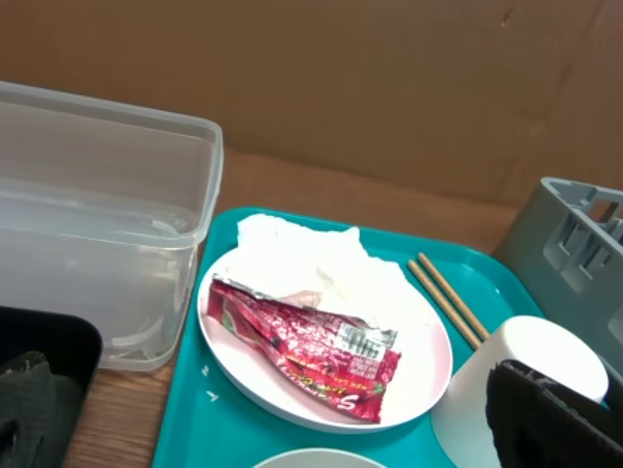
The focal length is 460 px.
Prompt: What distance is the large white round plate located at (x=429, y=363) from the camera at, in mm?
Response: 326

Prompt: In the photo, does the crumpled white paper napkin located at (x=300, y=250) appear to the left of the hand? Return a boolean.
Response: false

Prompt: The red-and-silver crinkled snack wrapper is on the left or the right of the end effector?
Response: right

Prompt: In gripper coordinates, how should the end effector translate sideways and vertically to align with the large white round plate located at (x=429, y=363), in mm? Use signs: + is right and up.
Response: [112, -166]

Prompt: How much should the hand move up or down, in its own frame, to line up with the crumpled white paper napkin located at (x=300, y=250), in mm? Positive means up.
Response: -117

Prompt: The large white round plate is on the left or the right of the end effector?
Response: right

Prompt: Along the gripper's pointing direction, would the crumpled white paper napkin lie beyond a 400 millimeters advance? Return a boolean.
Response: false

